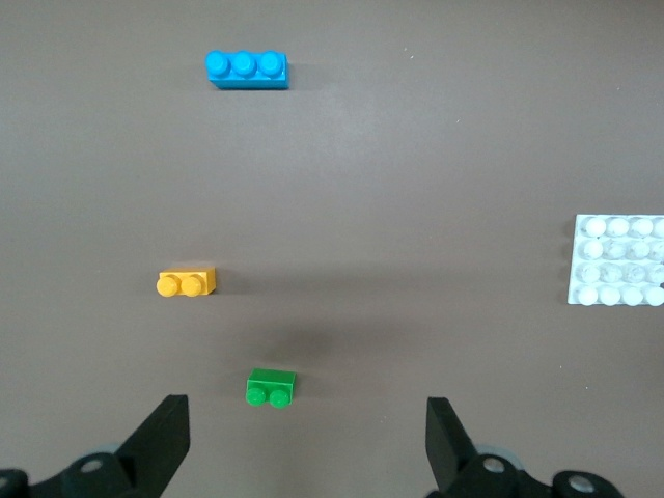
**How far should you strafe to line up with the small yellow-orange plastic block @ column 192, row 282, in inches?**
6.8 inches to the left

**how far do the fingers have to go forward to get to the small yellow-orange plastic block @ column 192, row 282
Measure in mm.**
around 350 millimetres

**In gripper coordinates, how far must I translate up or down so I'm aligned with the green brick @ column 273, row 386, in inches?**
6.0 inches down

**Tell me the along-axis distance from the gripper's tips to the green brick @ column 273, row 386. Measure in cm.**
around 37.0 centimetres

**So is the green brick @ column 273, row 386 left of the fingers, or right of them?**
left

